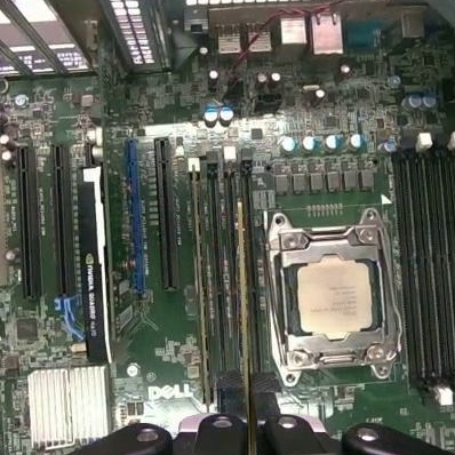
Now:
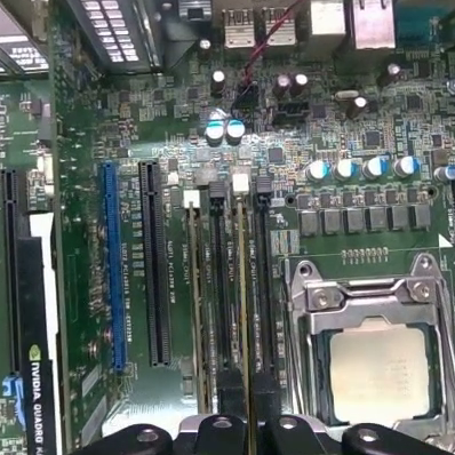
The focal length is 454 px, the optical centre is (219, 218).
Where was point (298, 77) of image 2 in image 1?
[274, 75]
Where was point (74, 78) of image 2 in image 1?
[112, 75]
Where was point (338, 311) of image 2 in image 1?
[304, 250]
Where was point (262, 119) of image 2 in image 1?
[246, 107]
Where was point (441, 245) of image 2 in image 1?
[383, 202]
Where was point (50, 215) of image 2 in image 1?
[98, 168]
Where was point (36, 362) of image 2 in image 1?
[90, 265]
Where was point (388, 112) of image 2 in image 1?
[342, 101]
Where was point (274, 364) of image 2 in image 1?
[256, 290]
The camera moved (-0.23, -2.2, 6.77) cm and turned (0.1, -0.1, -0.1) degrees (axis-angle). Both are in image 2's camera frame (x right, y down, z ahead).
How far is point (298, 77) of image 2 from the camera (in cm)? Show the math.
Match in image 1: (274, 75)
Lens distortion: small
Without the rotation = (274, 75) rotated by (-0.1, 0.1, 0.1) degrees = (275, 76)
Shift in x = 275 - 298 = -23 px
Pixels from centre = 275 - 219 = 56 px
Depth = (focal length * move right - pixels from centre * move ahead) / shift = (454 * (-0.23) - 56 * 6.77) / (-23) = (-104.42 - 379.12) / (-23) = -483.54 / (-23) = 21.0 cm
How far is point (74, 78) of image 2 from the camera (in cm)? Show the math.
Match in image 1: (112, 75)
Lens distortion: small
Without the rotation = (112, 75) rotated by (-0.1, 0.1, 0.1) degrees = (113, 76)
Shift in x = 113 - 74 = 39 px
Pixels from centre = 113 - 219 = -106 px
Depth = (focal length * move right - pixels from centre * move ahead) / shift = (454 * (-0.23) - (-106) * 6.77) / 39 = (-104.42 - (-717.62)) / 39 = 613.2 / 39 = 15.7 cm
